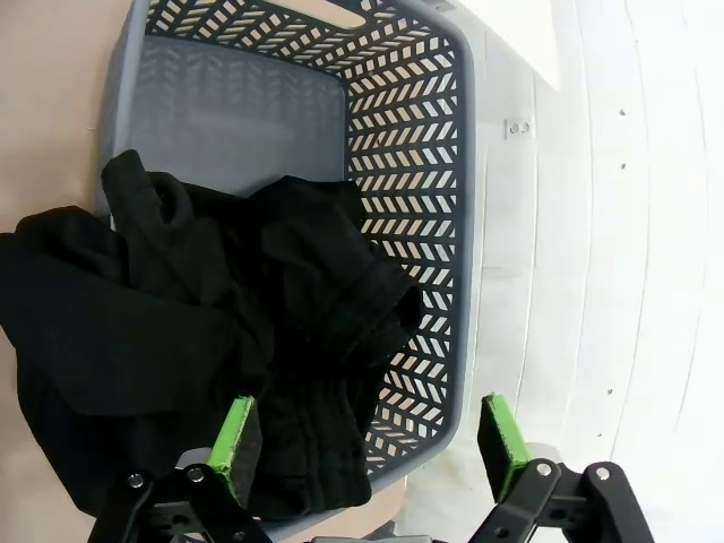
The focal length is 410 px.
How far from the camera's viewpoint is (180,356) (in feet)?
0.421

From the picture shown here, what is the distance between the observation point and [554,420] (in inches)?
49.51

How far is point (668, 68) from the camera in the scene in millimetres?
905

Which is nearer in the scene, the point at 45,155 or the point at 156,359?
the point at 156,359

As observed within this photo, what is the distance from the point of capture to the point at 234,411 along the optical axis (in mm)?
127

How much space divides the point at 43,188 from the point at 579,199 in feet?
4.448

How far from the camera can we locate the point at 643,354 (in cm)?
104.9

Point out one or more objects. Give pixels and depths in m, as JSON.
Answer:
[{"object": "grey basket", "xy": [419, 170], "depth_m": 0.295}, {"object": "large black garment", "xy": [205, 352], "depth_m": 0.140}]

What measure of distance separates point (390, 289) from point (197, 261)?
0.395 ft

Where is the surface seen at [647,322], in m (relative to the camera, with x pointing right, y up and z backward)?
(0.884, -0.151, -1.038)

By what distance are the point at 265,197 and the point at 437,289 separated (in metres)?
0.136

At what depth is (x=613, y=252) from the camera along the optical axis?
1.114 meters

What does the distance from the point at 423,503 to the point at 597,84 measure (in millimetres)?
1846

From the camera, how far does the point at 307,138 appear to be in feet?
1.037

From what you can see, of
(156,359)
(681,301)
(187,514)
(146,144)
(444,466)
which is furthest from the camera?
(444,466)

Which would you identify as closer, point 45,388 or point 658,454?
point 45,388

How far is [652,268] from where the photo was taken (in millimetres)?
1025

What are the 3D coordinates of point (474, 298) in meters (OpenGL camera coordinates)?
(0.425, -0.090, -1.485)
